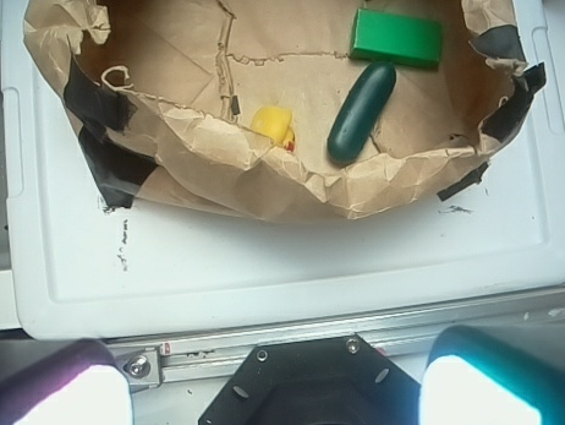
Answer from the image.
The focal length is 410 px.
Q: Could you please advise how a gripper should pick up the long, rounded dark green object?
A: Grip gently across its narrow middle
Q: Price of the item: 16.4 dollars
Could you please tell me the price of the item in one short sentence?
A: The item's price is 16.4 dollars.
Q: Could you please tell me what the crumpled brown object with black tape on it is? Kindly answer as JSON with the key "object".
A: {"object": "paper bag"}
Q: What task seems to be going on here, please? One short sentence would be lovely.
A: A robot gripper seems to be picking objects from, or placing them into, an open paper bag.
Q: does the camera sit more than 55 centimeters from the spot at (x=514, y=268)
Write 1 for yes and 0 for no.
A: 0
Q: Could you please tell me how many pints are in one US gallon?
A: Eight pints
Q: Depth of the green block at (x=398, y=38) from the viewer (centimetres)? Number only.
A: 28.7
